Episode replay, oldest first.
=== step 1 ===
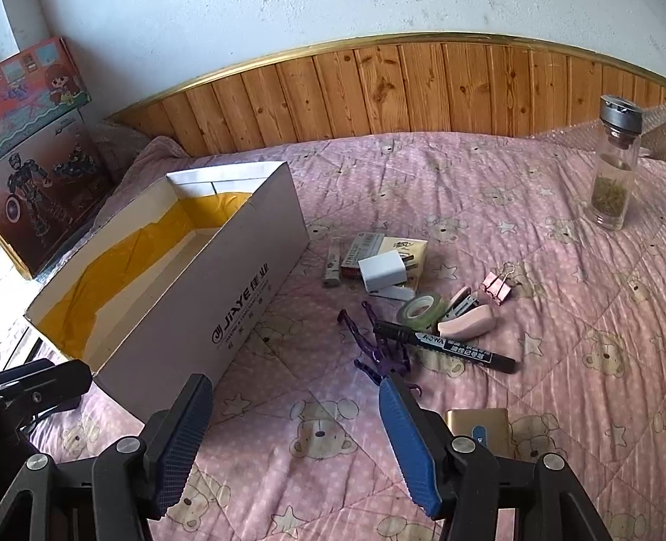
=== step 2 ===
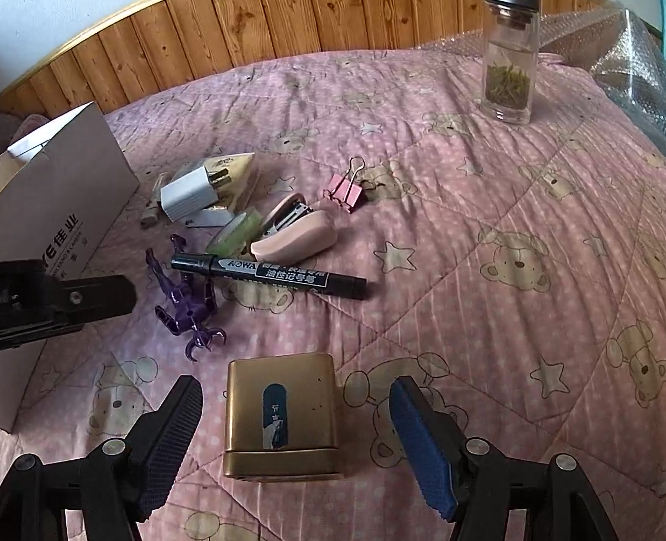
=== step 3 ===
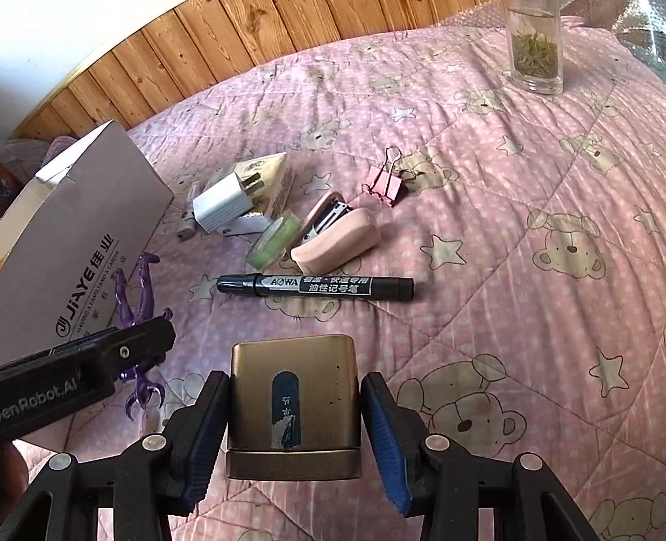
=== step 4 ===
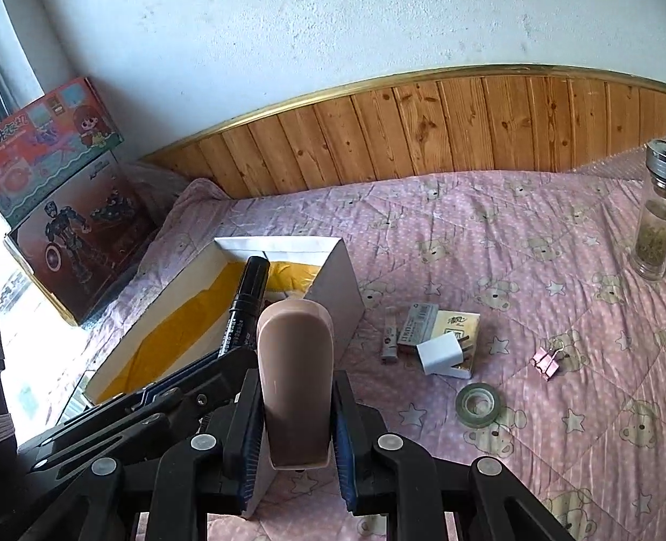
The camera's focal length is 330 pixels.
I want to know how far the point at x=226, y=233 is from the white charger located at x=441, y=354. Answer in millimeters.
618 mm
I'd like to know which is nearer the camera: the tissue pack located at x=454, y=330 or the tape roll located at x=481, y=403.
The tape roll
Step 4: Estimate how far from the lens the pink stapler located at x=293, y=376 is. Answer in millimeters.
95 mm
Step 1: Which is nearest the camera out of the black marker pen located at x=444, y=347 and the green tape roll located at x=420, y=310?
The black marker pen
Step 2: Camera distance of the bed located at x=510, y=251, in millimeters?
213 mm
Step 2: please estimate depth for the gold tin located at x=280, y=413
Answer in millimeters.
120 mm
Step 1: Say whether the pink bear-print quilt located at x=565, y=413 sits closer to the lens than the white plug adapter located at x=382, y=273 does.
Yes
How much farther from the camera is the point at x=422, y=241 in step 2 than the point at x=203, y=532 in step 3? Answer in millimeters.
97 mm
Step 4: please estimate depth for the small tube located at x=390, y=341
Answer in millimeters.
386 mm
